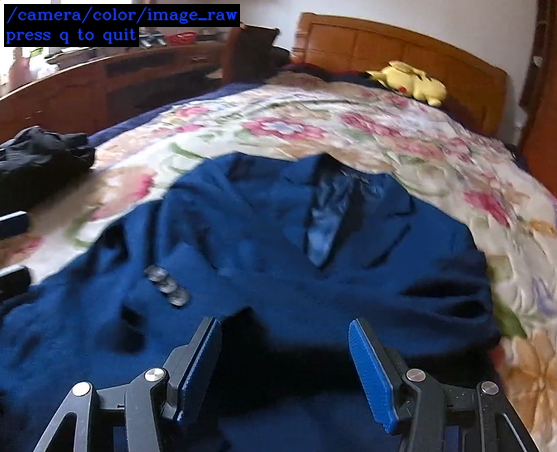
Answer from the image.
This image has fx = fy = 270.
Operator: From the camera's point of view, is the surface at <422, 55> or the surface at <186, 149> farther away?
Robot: the surface at <422, 55>
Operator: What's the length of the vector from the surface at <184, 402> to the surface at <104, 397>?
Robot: 2.8 cm
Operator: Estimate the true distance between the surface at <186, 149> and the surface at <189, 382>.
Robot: 45.9 cm
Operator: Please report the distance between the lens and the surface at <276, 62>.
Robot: 154.8 cm
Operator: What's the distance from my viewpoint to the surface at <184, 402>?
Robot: 6.1 cm
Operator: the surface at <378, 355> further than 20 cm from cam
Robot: no
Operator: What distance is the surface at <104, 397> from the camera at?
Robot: 5.7 cm
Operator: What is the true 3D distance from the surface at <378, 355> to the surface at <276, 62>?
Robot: 186.0 cm
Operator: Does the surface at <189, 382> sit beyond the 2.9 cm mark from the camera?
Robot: yes
